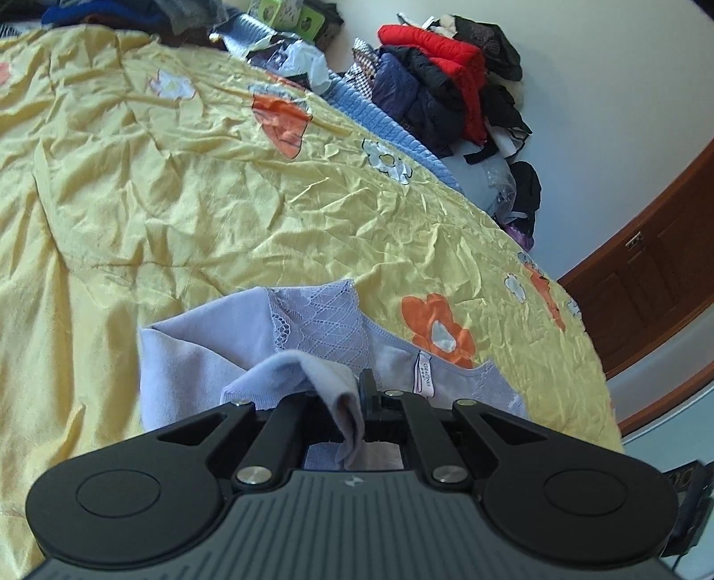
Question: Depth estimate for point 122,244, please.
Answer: 16.6 centimeters.

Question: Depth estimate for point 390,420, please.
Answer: 9.3 centimeters.

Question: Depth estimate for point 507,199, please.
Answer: 151.1 centimeters.

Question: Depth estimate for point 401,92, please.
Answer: 118.7 centimeters.

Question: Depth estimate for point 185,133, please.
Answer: 25.9 centimeters.

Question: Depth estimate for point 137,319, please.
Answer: 15.3 centimeters.

